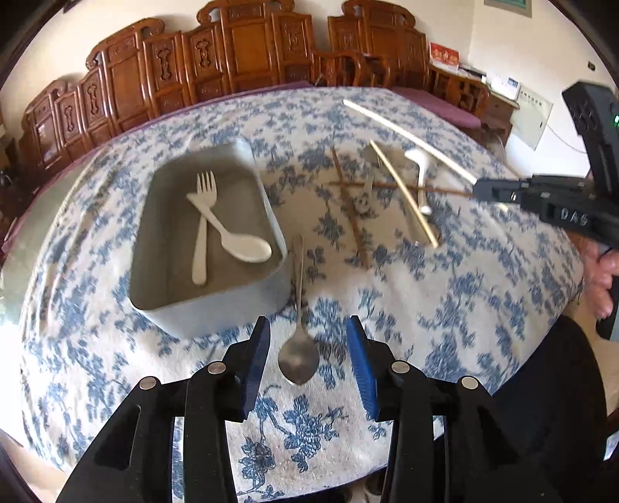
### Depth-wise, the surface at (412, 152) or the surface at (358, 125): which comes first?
The surface at (412, 152).

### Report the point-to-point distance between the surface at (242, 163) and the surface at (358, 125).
262 millimeters.

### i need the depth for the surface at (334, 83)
842 millimeters.

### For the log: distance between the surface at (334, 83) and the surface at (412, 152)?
841 millimeters.

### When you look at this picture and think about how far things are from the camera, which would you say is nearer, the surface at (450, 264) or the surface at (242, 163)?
The surface at (450, 264).

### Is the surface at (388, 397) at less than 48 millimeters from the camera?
No.

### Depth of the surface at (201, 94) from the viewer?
922 millimeters.

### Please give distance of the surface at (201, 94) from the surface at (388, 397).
1398 millimeters.

